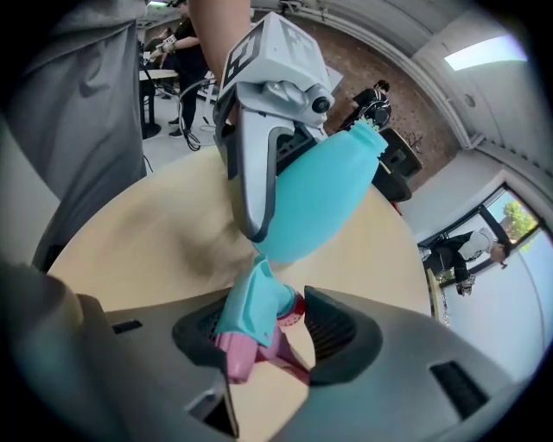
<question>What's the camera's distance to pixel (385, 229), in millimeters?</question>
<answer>The camera is 437 mm from pixel (385, 229).</answer>
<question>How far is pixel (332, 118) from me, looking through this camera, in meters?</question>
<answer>The depth is 2.03 m.</answer>
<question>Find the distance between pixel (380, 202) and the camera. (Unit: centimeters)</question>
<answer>That's 55 cm.</answer>
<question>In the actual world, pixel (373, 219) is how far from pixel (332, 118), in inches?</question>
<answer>They're about 106 in apart.</answer>
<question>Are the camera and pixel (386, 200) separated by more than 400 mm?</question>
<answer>yep</answer>
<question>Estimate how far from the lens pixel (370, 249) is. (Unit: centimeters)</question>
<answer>The camera is 32 cm from pixel (370, 249).</answer>
